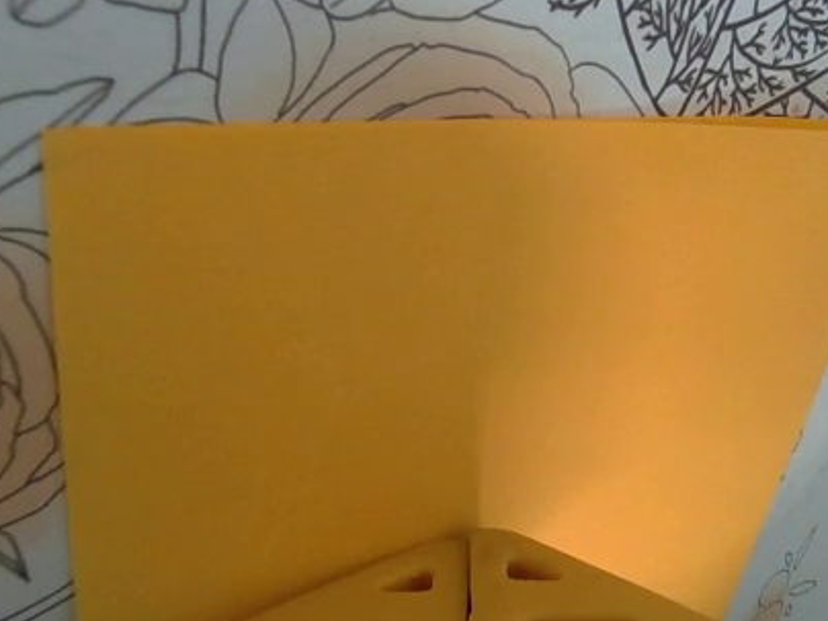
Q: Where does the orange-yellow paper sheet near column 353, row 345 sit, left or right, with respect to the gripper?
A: Left
